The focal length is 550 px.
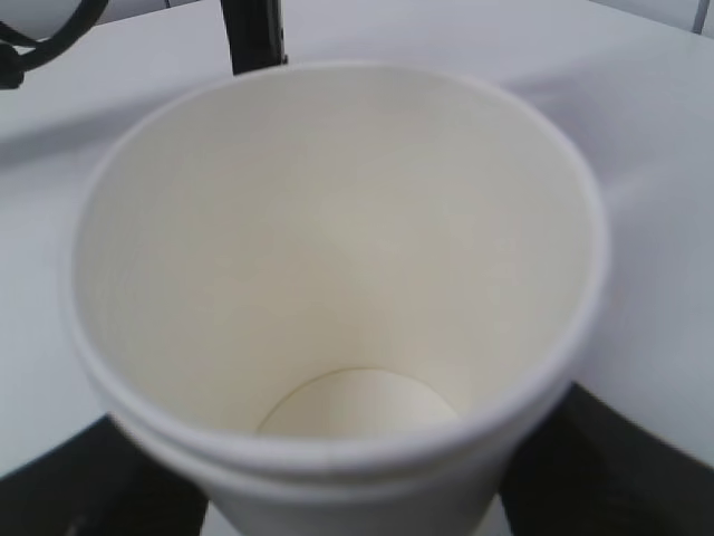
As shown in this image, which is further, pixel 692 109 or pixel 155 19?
pixel 155 19

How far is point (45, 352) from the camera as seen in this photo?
0.227m

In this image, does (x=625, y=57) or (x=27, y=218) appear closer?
(x=27, y=218)

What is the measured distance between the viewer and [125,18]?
57.1 centimetres

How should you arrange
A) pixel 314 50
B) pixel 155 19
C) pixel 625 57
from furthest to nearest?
pixel 155 19
pixel 314 50
pixel 625 57

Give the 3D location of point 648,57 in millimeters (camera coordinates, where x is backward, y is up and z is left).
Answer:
(-371, 128, -194)

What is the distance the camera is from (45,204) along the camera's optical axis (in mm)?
316

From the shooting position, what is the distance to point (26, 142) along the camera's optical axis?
38.1 centimetres

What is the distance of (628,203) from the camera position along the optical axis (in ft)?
0.845

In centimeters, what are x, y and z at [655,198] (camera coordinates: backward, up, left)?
(-25.8, 2.3, -13.8)

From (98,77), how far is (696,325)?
1.487ft

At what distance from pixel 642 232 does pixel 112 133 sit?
32.9 centimetres

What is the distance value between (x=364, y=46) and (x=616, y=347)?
0.329 metres

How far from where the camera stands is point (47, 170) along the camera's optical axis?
0.347 metres

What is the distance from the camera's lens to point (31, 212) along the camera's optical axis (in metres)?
0.312

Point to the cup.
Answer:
[336, 246]

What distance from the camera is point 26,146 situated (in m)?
0.375

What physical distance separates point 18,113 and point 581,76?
1.343ft
